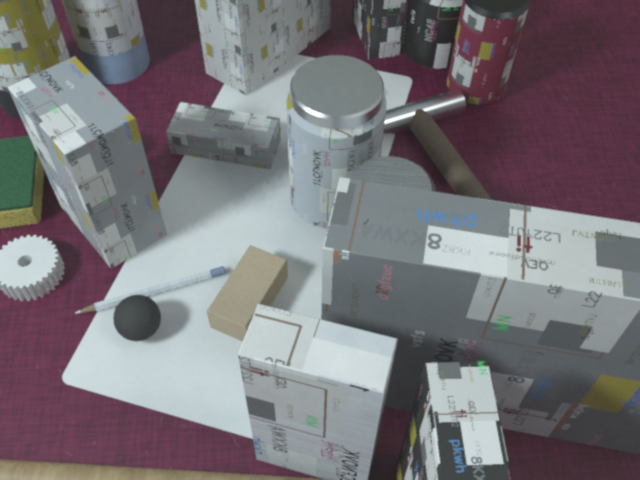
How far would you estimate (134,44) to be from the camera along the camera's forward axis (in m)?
0.791

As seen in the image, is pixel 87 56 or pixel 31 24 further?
pixel 87 56

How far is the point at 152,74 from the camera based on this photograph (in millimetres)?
825

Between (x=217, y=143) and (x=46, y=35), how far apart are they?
7.99 inches

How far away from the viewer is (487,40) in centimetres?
72.4

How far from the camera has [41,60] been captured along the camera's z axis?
2.387ft

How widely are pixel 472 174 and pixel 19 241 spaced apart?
1.430 feet

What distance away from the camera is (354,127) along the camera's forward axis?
587 millimetres

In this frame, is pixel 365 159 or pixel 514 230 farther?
pixel 365 159

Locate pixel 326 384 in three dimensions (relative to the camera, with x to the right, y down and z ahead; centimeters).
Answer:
(0.4, 8.4, 41.3)

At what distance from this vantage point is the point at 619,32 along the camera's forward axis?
0.879m

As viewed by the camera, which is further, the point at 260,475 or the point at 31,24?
the point at 31,24

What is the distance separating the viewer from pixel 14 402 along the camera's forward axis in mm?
585

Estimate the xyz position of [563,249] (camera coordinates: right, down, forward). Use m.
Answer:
(0.145, 0.006, 0.424)

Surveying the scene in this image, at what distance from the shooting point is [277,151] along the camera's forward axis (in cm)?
75.4

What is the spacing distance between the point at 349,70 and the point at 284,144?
0.172 meters

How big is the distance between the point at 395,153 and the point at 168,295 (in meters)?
0.281
